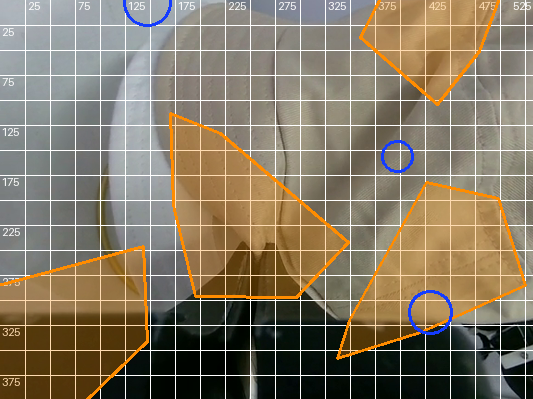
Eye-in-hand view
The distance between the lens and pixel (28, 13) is 22.7 cm.
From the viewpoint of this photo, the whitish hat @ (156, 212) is 14.8 cm away.
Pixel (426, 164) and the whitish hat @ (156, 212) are 10.9 cm apart.
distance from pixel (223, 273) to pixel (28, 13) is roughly 22.8 cm
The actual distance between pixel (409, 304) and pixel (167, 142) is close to 12.0 cm.
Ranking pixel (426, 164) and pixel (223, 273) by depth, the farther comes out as pixel (426, 164).
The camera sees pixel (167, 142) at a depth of 15.4 cm.
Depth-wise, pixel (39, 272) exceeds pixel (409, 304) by 6.8 cm.
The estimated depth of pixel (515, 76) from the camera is 14.0 cm.
